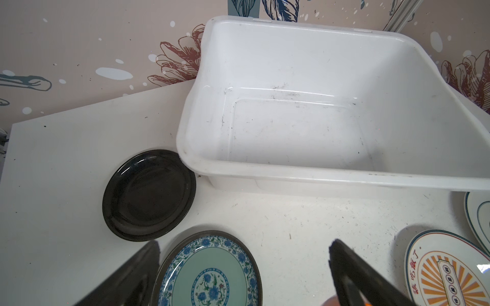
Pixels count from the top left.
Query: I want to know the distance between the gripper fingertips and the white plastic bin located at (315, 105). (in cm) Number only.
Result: 42.2
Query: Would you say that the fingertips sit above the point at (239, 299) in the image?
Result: yes
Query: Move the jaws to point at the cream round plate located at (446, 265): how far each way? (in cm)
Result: right by 34.3, down by 20.5
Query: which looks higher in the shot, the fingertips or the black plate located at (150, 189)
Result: the black plate located at (150, 189)
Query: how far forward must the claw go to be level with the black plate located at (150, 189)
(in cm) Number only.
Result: 18.6
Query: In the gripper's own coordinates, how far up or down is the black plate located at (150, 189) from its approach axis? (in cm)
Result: down by 11.1
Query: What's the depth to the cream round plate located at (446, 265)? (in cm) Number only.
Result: 28.9
